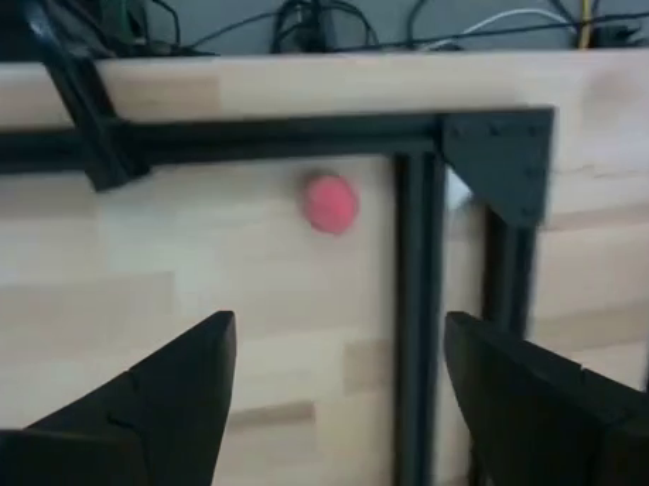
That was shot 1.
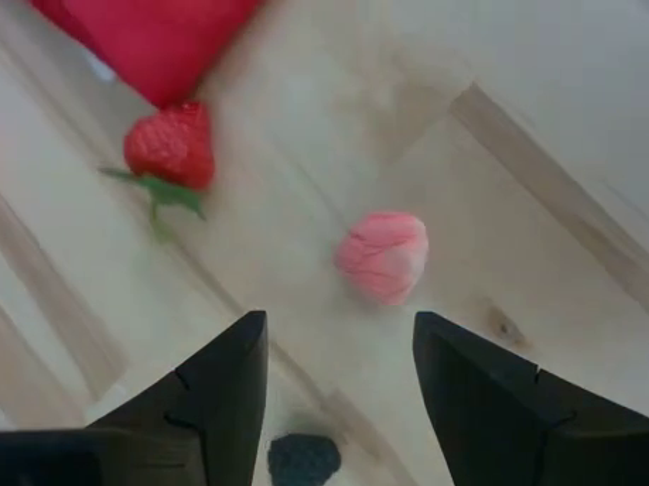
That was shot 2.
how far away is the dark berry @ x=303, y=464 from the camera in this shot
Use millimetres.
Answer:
168 millimeters
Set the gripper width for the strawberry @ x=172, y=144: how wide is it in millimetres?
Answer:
30 millimeters
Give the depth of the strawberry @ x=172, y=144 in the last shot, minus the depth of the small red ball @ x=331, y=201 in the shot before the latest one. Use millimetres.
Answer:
-61 millimeters
